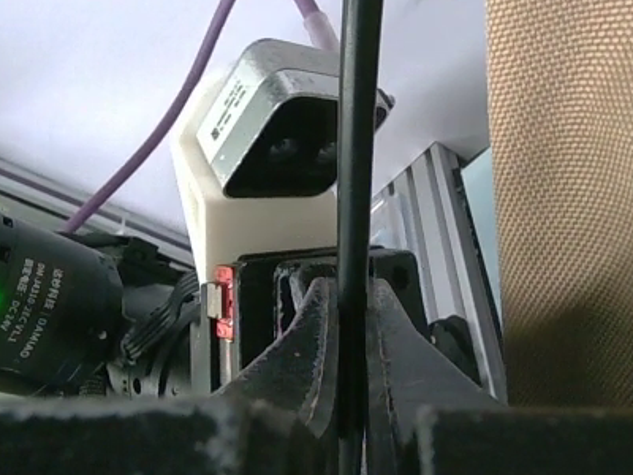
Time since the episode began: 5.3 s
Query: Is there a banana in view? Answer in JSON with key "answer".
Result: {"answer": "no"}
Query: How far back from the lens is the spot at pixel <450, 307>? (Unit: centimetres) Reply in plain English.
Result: The camera is separated from the spot at pixel <450, 307> by 52.9 centimetres.
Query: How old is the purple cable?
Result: Can't tell from the photo.
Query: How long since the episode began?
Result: It has been 5.3 s since the episode began.
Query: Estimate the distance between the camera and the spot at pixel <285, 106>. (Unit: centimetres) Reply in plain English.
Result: The estimated depth of the spot at pixel <285, 106> from the camera is 16.3 centimetres.
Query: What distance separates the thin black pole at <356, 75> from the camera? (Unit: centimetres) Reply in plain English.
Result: The camera is separated from the thin black pole at <356, 75> by 10.1 centimetres.
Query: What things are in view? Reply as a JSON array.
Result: ["purple cable", "silver camera module", "white mount", "black cylindrical motor", "black rod", "gripper fingers", "metal rail", "tan woven fabric"]
